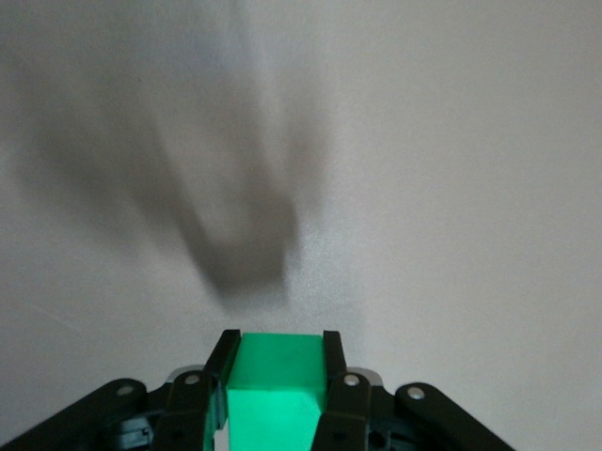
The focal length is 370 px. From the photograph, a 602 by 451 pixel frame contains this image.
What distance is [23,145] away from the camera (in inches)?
6.06

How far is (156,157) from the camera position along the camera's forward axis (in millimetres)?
164

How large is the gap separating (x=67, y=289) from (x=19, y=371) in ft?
0.203

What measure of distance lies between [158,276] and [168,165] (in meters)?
0.059

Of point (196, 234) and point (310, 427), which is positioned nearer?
point (310, 427)

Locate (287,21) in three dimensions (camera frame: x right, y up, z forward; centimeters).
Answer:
(-0.7, 8.6, 14.9)

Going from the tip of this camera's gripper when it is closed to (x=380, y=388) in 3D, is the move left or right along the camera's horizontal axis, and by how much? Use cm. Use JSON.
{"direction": "right", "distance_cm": 3.6}

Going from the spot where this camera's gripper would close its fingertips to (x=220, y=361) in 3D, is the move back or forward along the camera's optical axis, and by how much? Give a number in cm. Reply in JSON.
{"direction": "back", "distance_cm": 3.3}

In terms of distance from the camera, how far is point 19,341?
19.1cm

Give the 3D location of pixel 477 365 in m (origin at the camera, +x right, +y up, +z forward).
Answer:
(0.118, -0.092, 0.246)

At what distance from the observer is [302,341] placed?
0.461ft

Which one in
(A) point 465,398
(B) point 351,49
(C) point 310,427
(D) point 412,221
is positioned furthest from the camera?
(A) point 465,398

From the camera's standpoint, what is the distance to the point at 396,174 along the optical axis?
18.4 centimetres

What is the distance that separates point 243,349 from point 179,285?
0.073 metres

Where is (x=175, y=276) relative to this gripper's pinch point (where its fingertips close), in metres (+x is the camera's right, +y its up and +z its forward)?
(-0.056, 0.038, 0.025)

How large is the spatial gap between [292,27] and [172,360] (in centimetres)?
18.5

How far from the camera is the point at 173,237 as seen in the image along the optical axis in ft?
0.592

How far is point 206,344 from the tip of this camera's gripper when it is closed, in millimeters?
64

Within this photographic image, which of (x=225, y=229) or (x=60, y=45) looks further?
(x=225, y=229)

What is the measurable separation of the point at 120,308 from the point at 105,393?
3.67 inches

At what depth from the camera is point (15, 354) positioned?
0.194m

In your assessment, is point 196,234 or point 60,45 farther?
point 196,234

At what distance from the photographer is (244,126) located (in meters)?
0.164

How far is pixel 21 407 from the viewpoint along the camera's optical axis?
0.208 meters

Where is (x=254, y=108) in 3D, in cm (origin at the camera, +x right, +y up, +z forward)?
(-2.2, 5.4, 16.1)

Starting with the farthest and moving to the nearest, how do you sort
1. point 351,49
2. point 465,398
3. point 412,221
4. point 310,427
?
point 465,398 > point 412,221 > point 351,49 > point 310,427

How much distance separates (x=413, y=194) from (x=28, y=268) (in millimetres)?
195
